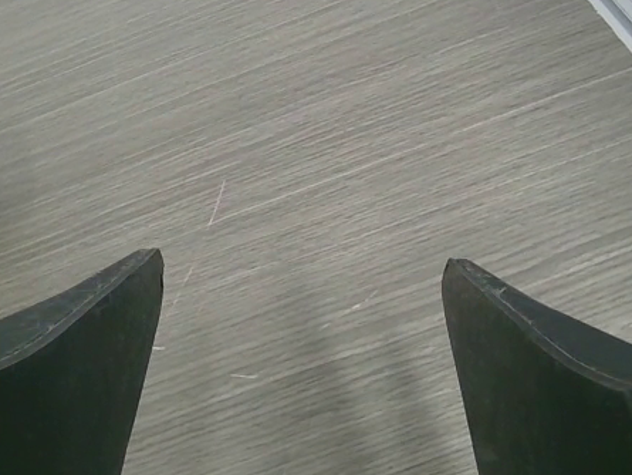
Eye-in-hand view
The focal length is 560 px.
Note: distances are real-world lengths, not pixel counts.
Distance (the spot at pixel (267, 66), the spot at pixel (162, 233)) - 124 mm
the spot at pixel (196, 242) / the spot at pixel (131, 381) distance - 167 mm
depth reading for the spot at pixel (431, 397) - 235 mm
